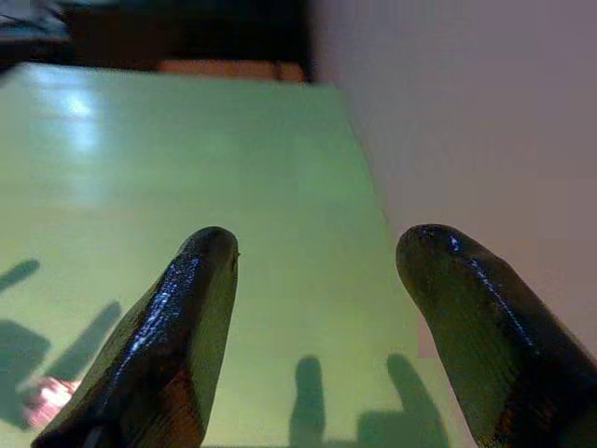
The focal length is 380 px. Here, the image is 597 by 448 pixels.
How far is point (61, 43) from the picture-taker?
0.909 meters

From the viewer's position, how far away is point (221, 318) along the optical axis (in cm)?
8.1

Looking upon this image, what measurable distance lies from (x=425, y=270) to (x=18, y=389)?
0.234 m

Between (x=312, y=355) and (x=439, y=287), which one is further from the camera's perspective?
(x=312, y=355)

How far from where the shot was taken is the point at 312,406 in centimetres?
21.7

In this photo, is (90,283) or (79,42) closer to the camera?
(90,283)

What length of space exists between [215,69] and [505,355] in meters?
0.911

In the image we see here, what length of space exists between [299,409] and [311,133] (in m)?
0.322

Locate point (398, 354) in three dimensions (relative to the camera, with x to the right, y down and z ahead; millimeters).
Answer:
(64, 85, 244)

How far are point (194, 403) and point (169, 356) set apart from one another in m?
0.012

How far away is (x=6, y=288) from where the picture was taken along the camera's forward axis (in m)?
0.256

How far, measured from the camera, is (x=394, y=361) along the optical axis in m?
0.240

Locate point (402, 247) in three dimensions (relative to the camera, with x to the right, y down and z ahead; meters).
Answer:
(0.029, 0.007, 0.106)

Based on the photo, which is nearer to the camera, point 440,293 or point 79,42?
point 440,293

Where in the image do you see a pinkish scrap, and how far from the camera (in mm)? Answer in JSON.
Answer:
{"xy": [42, 402], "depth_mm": 204}

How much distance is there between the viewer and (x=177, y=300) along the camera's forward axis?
6.6cm

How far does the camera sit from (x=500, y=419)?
0.065 metres

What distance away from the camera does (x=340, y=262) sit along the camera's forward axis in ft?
0.984
